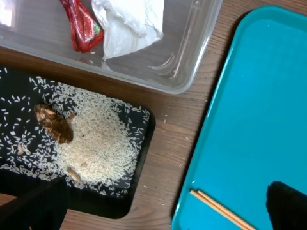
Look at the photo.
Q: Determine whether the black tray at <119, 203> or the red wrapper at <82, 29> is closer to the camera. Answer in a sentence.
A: In the comparison between the black tray at <119, 203> and the red wrapper at <82, 29>, the closer to the camera is the red wrapper.
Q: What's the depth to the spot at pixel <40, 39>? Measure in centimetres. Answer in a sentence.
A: The spot at pixel <40, 39> sits 31.3cm from the camera.
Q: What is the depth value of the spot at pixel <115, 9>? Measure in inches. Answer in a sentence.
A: From where the picture was taken, the spot at pixel <115, 9> is about 10.4in away.
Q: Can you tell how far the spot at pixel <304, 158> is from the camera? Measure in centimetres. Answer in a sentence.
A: Seen from the camera, the spot at pixel <304, 158> lies at a depth of 33.3cm.
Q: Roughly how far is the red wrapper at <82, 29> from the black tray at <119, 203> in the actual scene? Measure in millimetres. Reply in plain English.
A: Straight-line distance, the red wrapper at <82, 29> to the black tray at <119, 203>: 278mm.
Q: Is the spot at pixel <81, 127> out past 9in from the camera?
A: Yes
